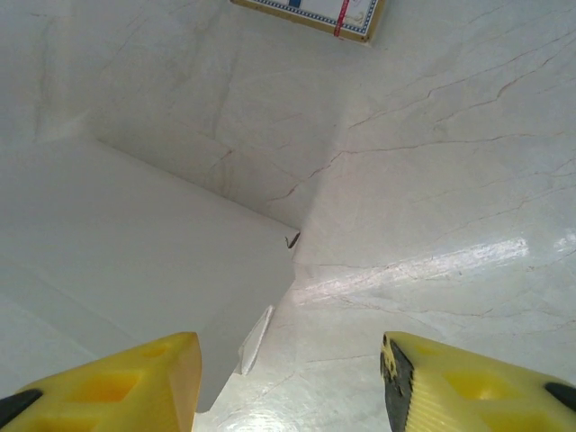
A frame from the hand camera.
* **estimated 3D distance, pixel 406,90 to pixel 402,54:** 2.0 cm
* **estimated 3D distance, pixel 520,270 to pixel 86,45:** 34.7 cm
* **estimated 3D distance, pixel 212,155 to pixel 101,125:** 11.0 cm
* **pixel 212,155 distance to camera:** 26.6 cm
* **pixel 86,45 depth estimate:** 27.5 cm
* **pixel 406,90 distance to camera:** 20.2 cm
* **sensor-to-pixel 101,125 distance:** 29.6 cm
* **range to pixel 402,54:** 19.7 cm
